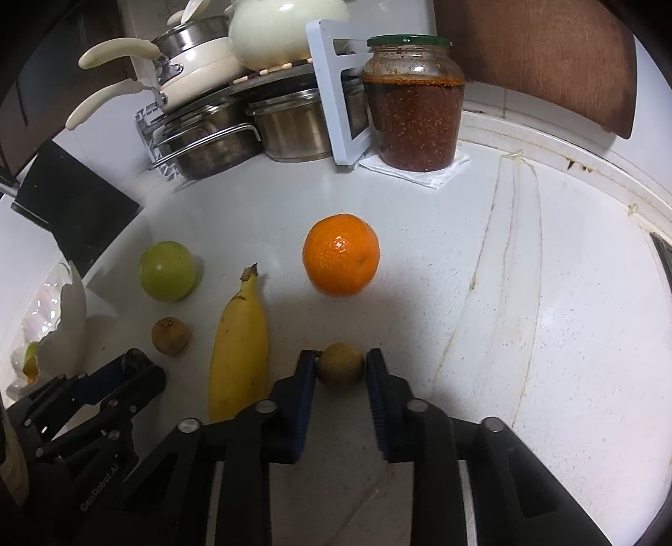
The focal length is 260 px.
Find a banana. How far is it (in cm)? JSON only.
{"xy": [236, 381], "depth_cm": 10.9}
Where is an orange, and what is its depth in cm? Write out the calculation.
Location: (341, 253)
Opposite edges: (341, 213), (341, 295)
Size in pixels = 295 - 213 = 82 px
Real size ≈ 4.5 cm
Depth = focal length × real size / size in pixels = 260 × 4.5 / 82 = 14.3 cm
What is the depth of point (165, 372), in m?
0.14
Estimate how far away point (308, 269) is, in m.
0.14
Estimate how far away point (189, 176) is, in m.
0.35
